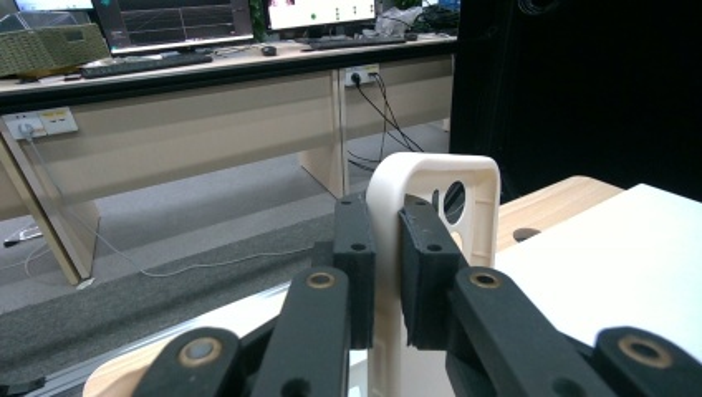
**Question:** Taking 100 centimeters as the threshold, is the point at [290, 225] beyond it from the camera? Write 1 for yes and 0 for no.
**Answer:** 1

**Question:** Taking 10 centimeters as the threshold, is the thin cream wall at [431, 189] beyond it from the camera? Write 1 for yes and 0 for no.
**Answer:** 1

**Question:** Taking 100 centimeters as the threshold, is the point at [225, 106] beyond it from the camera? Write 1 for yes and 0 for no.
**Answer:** 1

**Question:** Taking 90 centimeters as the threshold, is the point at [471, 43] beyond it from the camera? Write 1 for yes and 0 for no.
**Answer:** 1

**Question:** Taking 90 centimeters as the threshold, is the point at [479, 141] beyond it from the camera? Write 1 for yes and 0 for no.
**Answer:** 1

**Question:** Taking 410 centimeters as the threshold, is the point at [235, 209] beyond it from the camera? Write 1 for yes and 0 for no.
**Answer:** 0

